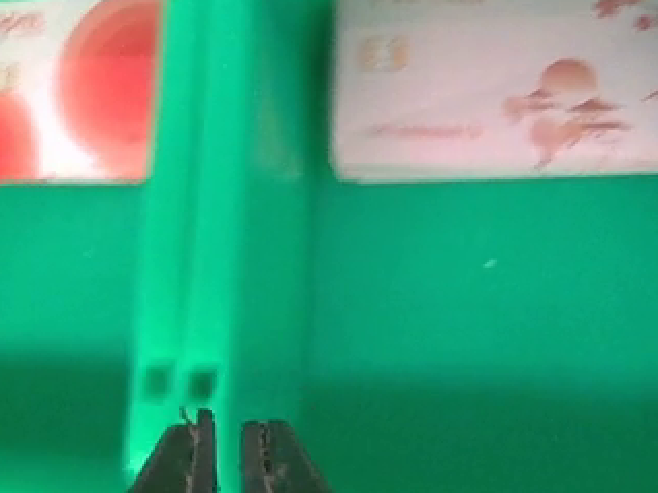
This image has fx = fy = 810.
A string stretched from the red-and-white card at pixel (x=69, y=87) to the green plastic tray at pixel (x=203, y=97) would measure 88 mm.
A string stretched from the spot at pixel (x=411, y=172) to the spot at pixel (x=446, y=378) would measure 56 mm.
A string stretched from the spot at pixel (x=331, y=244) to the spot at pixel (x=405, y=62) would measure 55 mm.
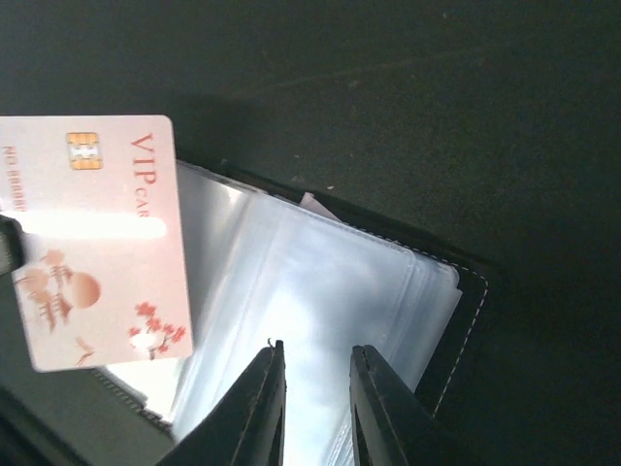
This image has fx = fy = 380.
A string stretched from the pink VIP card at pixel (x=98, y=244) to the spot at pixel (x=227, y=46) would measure 94 mm.
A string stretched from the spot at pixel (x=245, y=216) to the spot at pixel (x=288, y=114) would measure 42 mm.
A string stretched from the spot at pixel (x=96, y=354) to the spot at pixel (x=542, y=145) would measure 153 mm.
